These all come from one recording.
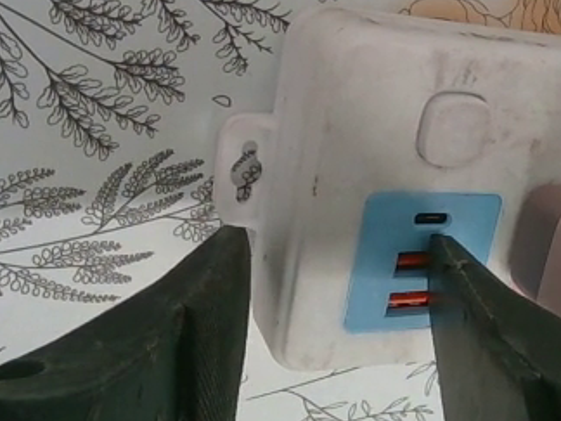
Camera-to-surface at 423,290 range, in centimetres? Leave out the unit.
15.0
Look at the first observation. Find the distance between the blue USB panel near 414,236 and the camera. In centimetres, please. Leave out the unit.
14.3
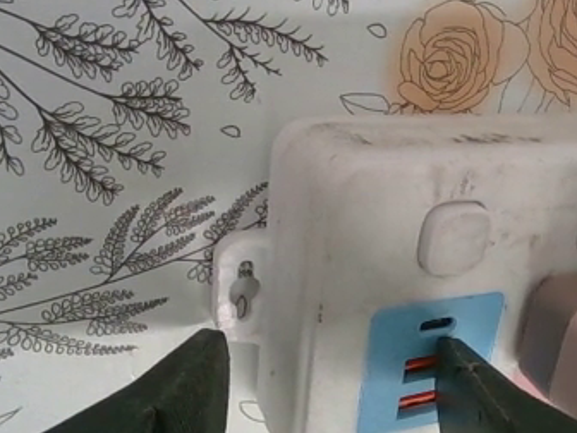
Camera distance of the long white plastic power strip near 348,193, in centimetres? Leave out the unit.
12.2
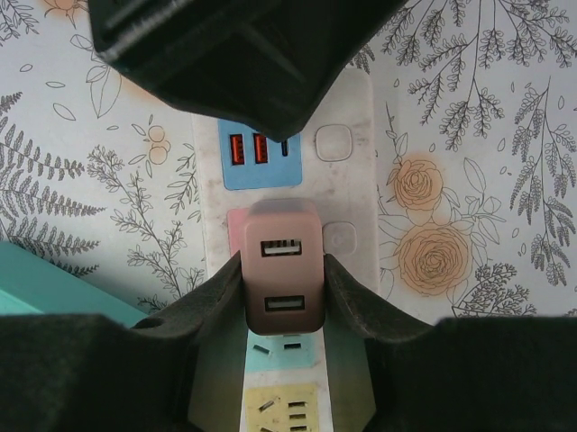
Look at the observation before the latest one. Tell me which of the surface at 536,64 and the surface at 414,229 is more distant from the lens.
surface at 536,64
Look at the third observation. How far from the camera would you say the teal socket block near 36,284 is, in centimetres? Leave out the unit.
15.4
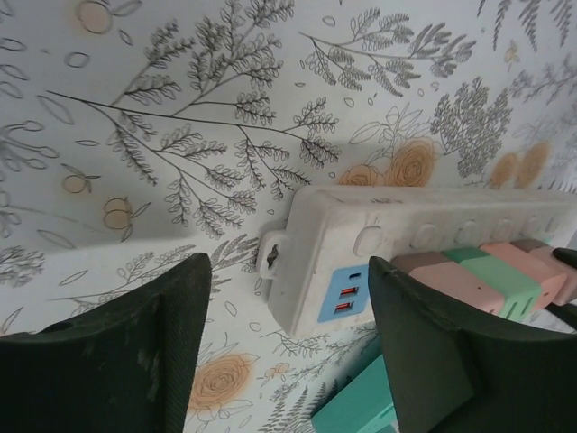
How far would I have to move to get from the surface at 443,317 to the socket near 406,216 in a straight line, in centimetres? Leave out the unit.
10.6
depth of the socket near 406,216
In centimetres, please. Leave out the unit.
18.0
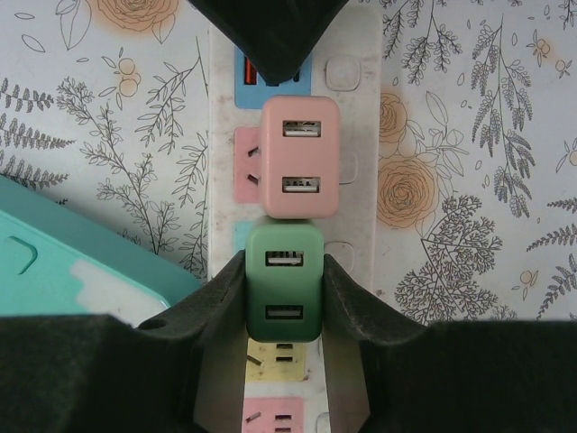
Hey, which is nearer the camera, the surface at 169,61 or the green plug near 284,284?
green plug near 284,284
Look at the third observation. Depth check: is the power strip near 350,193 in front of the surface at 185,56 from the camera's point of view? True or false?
false
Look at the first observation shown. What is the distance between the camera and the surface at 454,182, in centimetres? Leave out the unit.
13.9
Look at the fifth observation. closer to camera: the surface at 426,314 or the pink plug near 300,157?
pink plug near 300,157
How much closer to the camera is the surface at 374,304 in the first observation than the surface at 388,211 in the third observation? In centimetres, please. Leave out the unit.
3.9
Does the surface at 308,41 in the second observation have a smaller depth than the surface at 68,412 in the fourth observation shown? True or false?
false
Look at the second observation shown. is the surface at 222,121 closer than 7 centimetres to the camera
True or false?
false
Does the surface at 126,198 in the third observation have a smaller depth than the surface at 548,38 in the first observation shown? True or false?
false
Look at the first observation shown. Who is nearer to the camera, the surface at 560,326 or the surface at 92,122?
surface at 560,326
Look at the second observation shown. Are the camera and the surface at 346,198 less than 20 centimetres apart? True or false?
true
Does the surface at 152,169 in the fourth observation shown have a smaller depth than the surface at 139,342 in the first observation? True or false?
false
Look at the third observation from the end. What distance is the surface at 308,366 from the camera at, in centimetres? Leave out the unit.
16.0
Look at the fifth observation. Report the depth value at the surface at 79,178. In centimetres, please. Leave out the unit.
18.3
